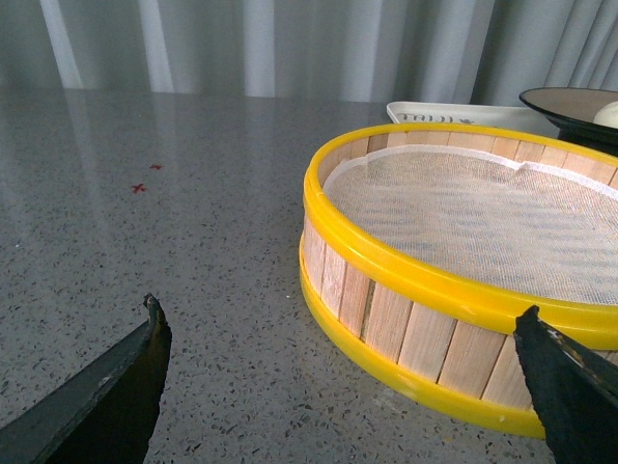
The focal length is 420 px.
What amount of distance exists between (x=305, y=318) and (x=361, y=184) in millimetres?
116

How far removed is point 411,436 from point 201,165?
0.320 m

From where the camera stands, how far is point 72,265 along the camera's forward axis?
259 mm

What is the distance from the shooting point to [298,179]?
39.0 cm

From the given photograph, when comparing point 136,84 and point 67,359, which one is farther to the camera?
point 136,84

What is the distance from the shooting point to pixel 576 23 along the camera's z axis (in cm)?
60.8

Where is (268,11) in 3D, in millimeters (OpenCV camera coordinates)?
(-59, -317, 600)

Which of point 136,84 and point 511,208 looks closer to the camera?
point 511,208

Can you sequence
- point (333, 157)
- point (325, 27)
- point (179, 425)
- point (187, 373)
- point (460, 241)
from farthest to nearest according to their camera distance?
point (325, 27), point (333, 157), point (460, 241), point (187, 373), point (179, 425)

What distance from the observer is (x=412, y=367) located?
179 mm

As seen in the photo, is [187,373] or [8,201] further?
[8,201]

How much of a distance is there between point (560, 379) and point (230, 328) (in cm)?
16.4

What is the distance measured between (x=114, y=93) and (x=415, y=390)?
0.664 m

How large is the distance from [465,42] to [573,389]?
25.73 inches

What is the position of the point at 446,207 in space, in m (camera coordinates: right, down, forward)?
(0.095, -0.017, 0.289)

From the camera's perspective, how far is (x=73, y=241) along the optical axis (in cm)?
28.2

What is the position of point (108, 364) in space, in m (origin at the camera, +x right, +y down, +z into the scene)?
(-0.038, 0.025, 0.077)

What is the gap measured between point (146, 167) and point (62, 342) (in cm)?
23.0

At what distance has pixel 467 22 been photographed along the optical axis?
60.9 cm

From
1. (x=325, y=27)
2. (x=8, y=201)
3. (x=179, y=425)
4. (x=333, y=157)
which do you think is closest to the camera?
(x=179, y=425)

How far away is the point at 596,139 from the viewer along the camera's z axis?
33.5 cm

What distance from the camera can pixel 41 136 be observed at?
1.531ft

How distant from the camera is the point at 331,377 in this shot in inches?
7.62
